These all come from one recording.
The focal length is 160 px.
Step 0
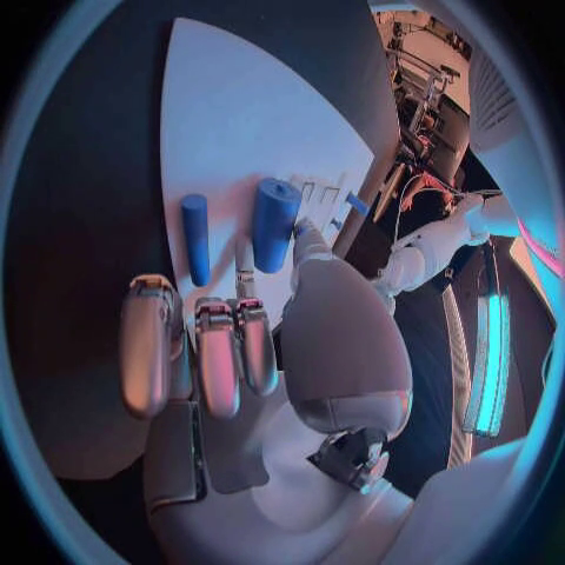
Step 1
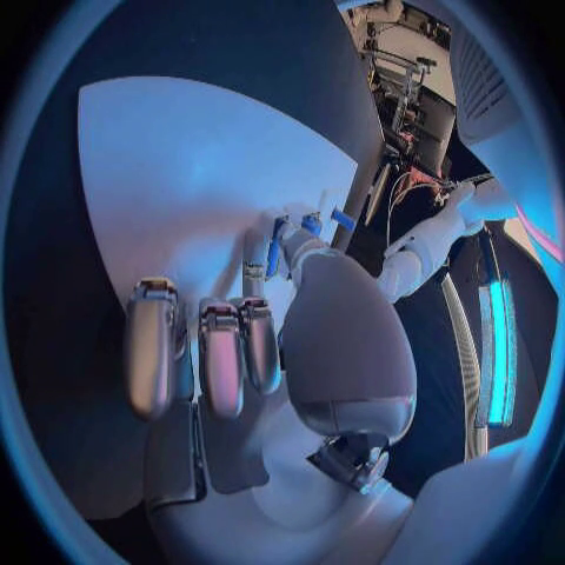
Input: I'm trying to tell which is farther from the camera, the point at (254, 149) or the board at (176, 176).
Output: The point at (254, 149).
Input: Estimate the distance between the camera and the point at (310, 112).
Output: 11.1 centimeters.
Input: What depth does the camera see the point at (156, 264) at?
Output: 7.2 centimeters.
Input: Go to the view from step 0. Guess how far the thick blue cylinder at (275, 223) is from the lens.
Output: 11.3 centimeters.
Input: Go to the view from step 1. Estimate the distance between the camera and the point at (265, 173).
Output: 10.9 centimeters.
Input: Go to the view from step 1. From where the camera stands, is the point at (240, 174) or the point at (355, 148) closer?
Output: The point at (240, 174).
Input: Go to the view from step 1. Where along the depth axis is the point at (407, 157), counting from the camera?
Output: 42.4 centimeters.
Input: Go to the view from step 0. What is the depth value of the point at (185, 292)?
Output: 11.4 centimeters.
